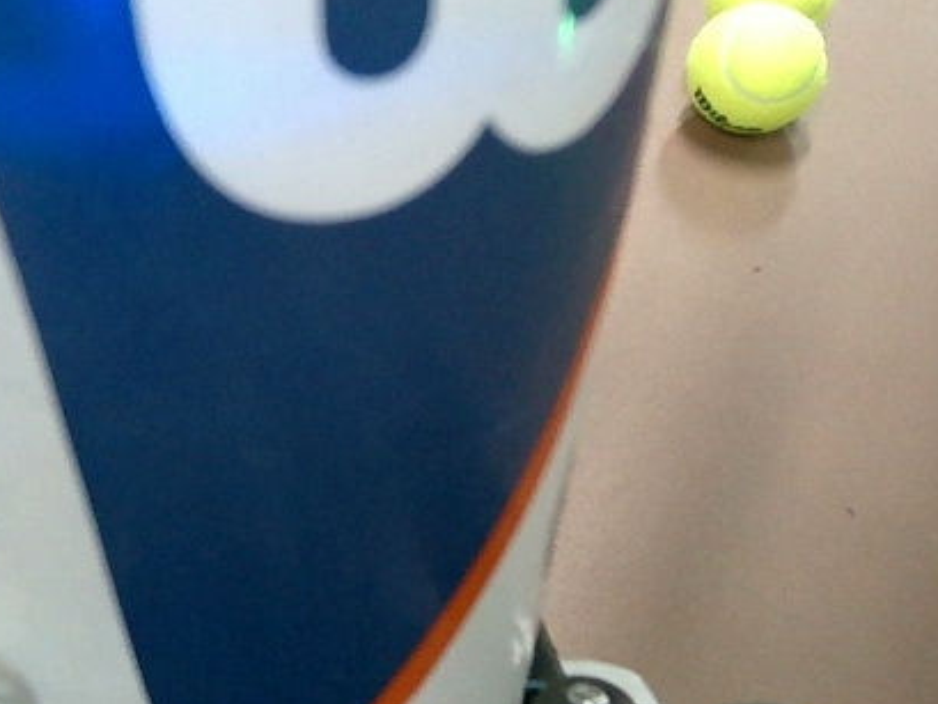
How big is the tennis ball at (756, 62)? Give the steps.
Real size ≈ 6.4 cm
Edges: (756, 3), (756, 131)
Apparent size = 131 − 3 = 128 px
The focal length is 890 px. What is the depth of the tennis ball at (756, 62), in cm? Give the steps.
Depth = focal length × real size / apparent size = 890 × 6.4 / 128 = 44.5 cm
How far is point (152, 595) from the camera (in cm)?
6.1
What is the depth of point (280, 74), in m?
0.043
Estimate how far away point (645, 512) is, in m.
0.322
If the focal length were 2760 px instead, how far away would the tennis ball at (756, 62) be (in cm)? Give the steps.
Depth = focal length × real size / apparent size = 2760 × 6.4 / 128 = 138.0 cm
